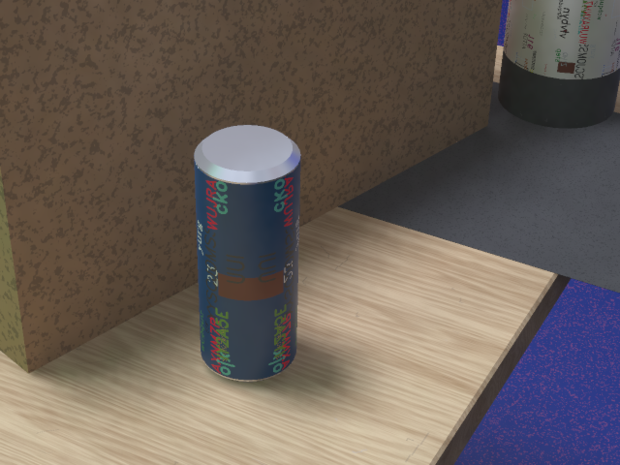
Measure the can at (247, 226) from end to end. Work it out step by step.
True size: about 13.9 cm
Opposite edges: (247, 125), (247, 381)
Apparent size = 381 - 125 = 256 px
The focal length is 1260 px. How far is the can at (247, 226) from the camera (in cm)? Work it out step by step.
Depth = focal length * true size / apparent size = 1260 * 13.9 / 256 = 68.4 cm
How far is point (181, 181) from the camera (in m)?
0.706
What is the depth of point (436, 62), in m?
0.838
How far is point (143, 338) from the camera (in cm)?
71.0
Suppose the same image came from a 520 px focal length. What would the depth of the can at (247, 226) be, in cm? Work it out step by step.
Depth = focal length * true size / apparent size = 520 * 13.9 / 256 = 28.2 cm
